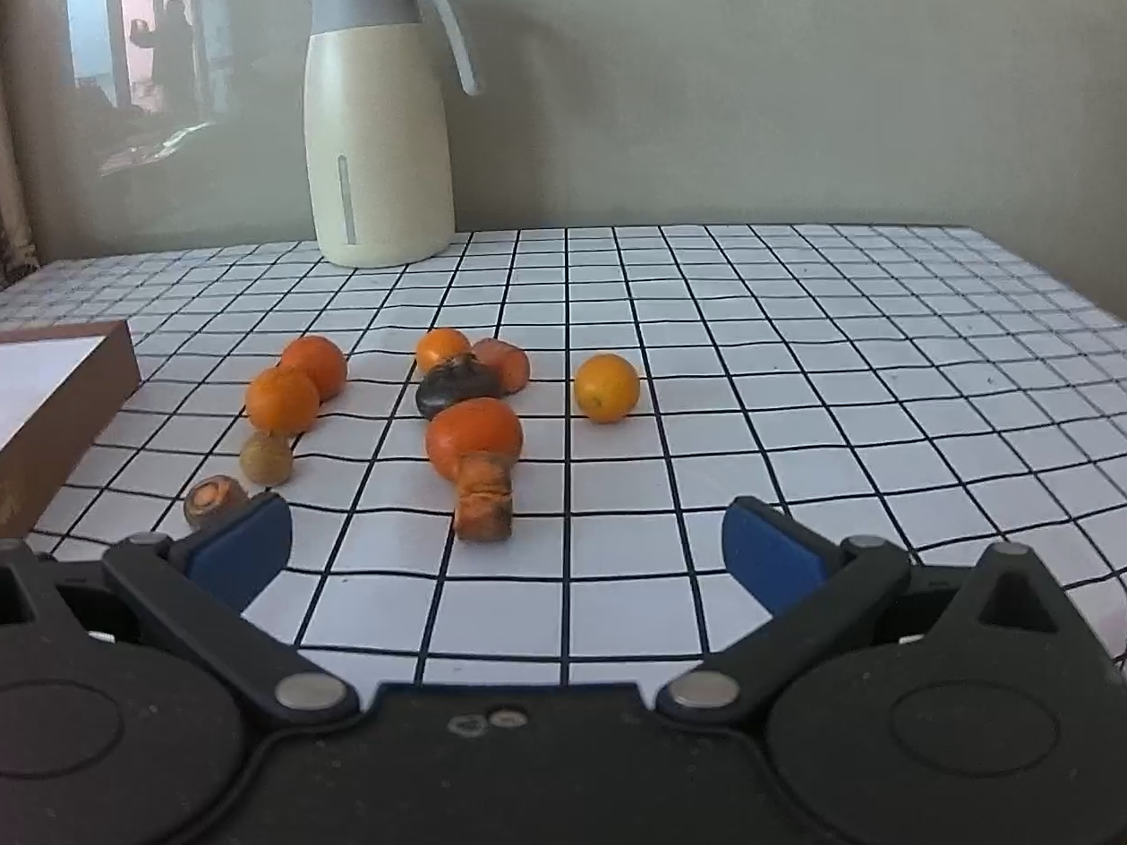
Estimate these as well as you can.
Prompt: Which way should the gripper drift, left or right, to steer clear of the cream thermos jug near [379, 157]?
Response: Right

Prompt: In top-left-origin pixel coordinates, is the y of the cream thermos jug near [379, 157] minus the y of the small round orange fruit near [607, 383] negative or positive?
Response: Negative

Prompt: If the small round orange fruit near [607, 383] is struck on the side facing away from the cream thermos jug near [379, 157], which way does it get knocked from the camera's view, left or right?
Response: Left

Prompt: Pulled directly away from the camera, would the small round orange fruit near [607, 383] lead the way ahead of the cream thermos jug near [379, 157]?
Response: No

